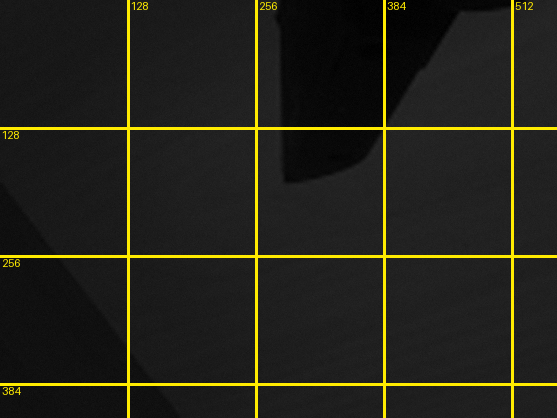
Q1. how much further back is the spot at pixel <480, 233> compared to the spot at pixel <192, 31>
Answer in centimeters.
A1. 3.2cm

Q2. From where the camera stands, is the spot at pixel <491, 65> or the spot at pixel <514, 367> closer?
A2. the spot at pixel <491, 65>

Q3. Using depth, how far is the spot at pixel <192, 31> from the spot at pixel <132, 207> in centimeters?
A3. 4.7cm

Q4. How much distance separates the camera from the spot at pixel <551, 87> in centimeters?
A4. 17.6cm

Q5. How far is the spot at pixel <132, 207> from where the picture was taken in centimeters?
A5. 18.9cm

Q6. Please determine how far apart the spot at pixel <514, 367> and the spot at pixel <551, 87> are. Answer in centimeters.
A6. 8.1cm

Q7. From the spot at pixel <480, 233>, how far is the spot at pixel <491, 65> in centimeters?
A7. 4.3cm

